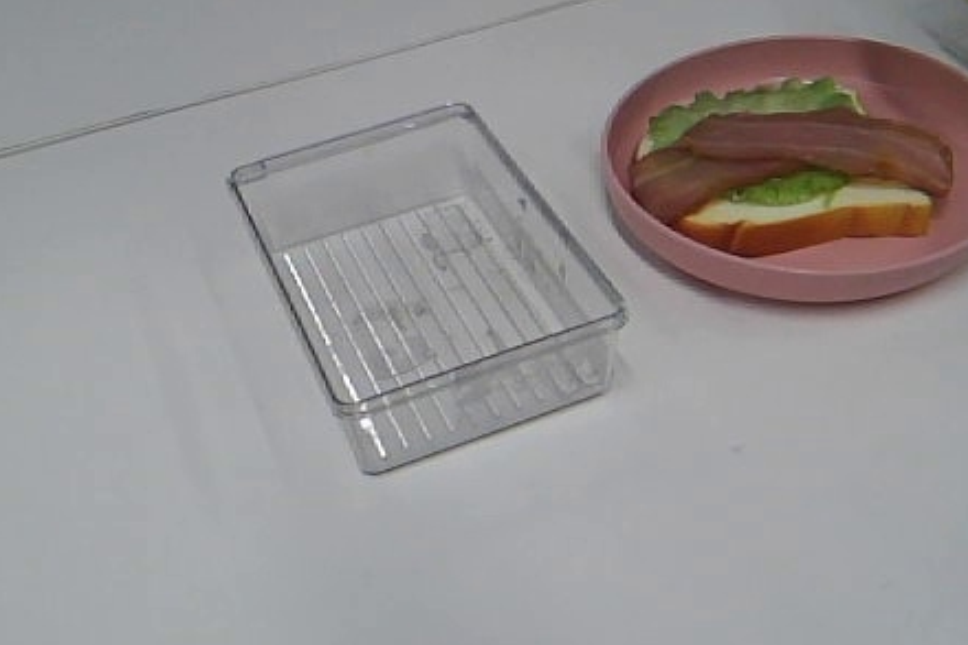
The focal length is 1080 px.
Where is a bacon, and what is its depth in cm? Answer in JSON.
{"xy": [837, 137], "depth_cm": 55.3}
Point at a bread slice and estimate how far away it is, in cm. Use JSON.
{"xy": [865, 208], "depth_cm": 53.7}
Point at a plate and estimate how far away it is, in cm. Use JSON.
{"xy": [900, 82], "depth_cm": 60.5}
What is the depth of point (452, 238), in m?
0.579
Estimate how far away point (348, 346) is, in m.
0.530
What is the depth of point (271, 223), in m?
0.574
